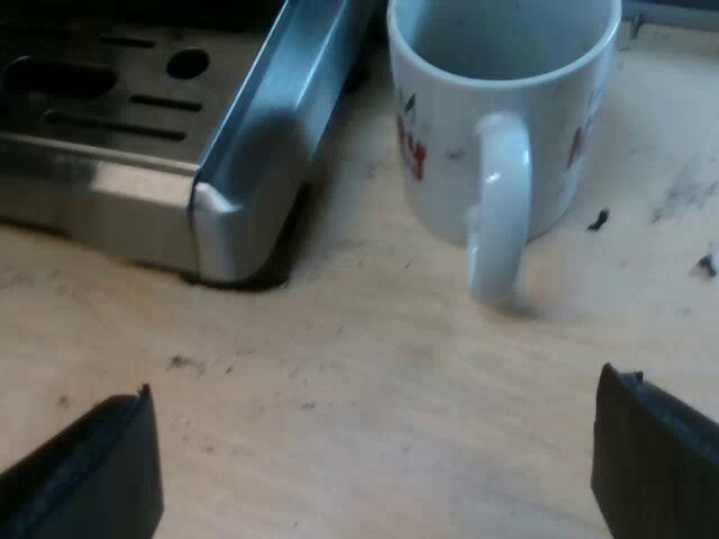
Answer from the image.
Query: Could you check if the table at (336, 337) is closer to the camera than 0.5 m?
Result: Yes.
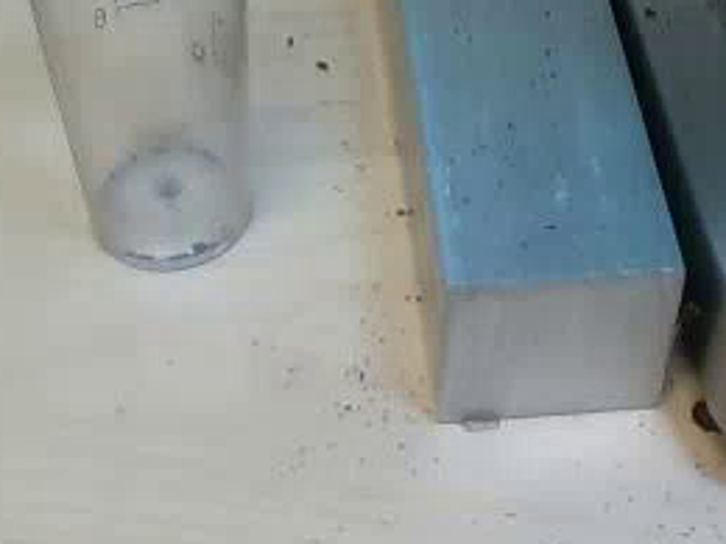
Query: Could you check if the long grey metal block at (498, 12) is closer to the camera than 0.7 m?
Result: Yes.
